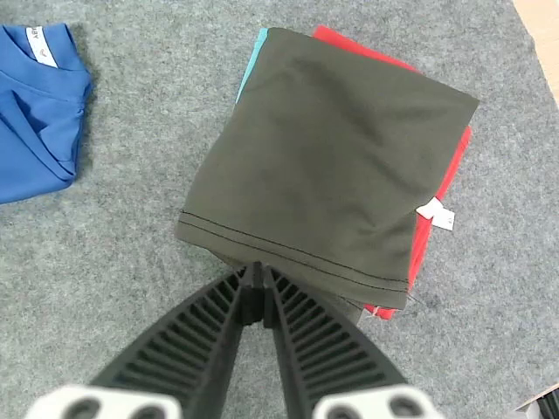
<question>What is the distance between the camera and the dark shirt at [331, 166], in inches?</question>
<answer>10.5 inches</answer>
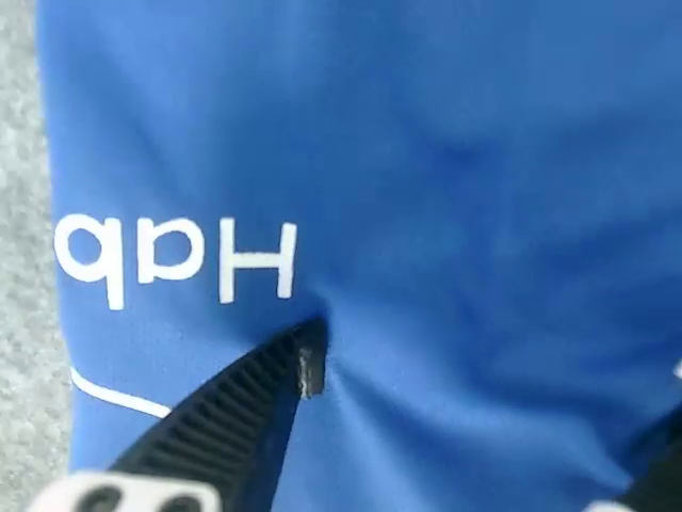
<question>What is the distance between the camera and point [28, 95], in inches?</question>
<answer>4.2 inches</answer>
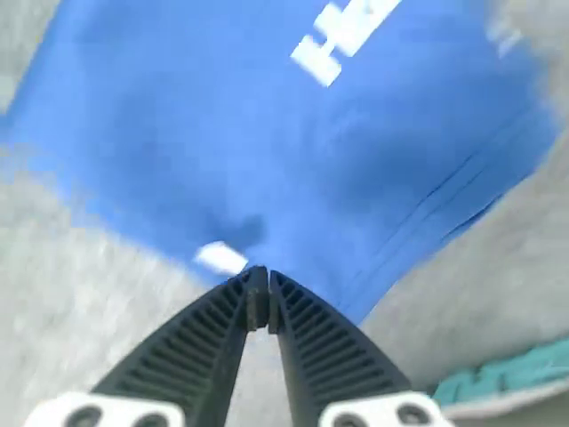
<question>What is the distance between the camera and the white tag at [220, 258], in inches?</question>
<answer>7.8 inches</answer>
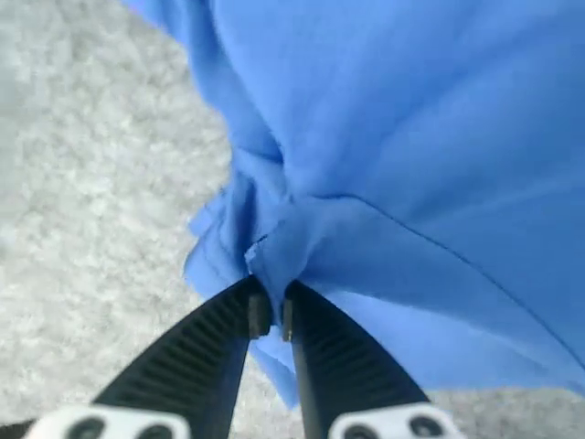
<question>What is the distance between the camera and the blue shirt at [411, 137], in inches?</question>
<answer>3.9 inches</answer>
